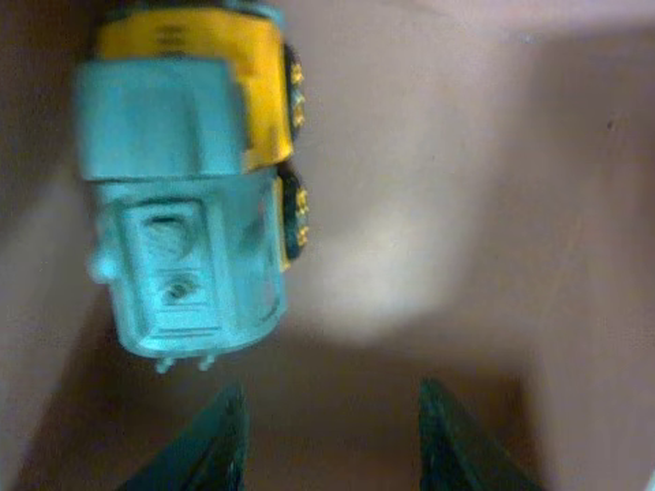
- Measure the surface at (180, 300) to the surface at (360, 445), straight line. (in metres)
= 0.14
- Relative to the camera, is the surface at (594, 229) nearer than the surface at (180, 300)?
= Nope.
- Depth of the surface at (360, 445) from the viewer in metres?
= 0.22
